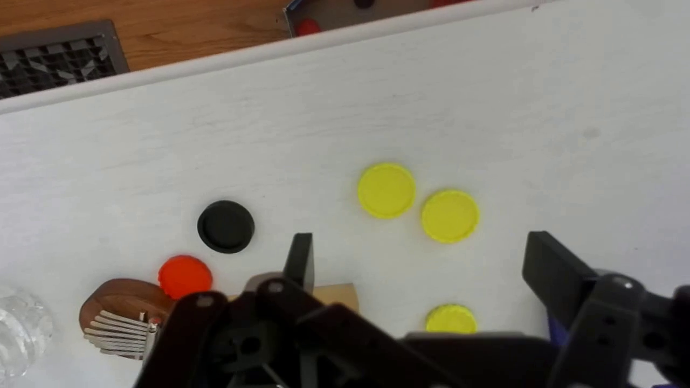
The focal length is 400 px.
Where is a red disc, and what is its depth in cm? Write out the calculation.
Location: (185, 276)
Edge pixels: (159, 283), (208, 268)
Size in pixels = sqrt((208 - 159)^2 + (283 - 268)^2) = 51 px
Real size ≈ 3.3 cm
Distance from the camera = focal length * real size / size in pixels = 400 * 3.3 / 51 = 25.9 cm
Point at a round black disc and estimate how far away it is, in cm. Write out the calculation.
Location: (226, 226)
Edge pixels: (201, 214), (251, 239)
Size in pixels = sqrt((251 - 201)^2 + (239 - 214)^2) = 56 px
Real size ≈ 3.1 cm
Distance from the camera = focal length * real size / size in pixels = 400 * 3.1 / 56 = 22.1 cm
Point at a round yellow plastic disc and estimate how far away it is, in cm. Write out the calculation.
Location: (387, 190)
Edge pixels: (357, 190), (415, 190)
Size in pixels = 415 - 357 = 58 px
Real size ≈ 3.2 cm
Distance from the camera = focal length * real size / size in pixels = 400 * 3.2 / 58 = 22.1 cm
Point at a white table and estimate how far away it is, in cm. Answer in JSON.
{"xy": [302, 135], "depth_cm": 20.7}
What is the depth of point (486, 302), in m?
0.24
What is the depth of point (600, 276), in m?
0.12
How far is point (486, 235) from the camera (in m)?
0.23
